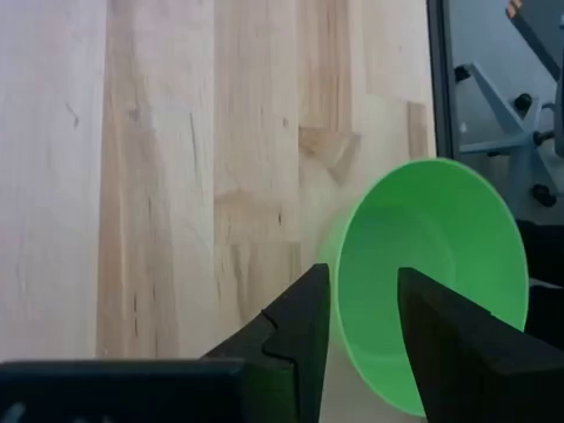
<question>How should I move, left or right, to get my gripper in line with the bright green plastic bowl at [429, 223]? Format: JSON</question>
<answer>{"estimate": "right"}</answer>
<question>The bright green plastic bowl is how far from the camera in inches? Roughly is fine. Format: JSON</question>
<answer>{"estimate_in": 9}</answer>
